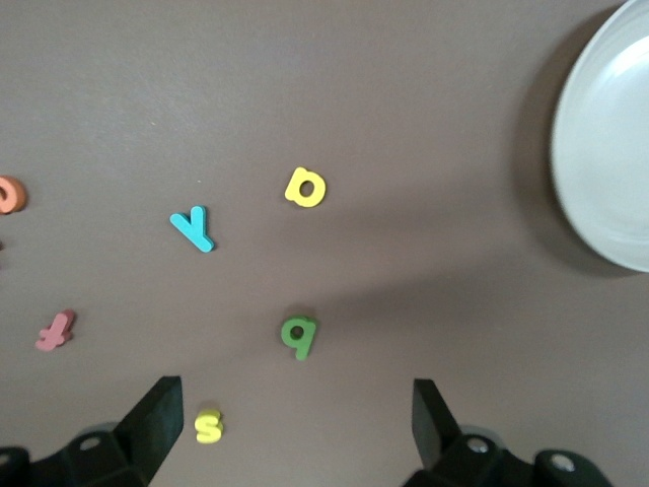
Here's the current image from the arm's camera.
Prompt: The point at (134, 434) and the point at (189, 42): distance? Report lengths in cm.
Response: 23.6 cm.

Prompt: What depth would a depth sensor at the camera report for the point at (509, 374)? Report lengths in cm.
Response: 32.2 cm.

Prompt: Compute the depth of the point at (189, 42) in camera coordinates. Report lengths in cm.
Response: 25.3 cm.

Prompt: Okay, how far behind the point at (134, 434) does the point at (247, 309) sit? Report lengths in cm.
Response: 18.3 cm.

